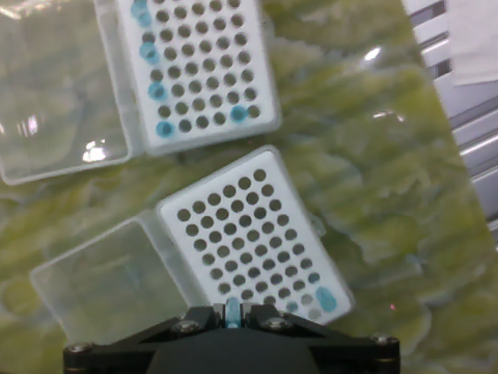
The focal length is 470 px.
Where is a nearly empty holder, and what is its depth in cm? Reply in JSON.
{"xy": [253, 247], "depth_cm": 31.9}
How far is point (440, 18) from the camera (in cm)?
35.5
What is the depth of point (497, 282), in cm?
38.3
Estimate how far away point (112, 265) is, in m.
0.389
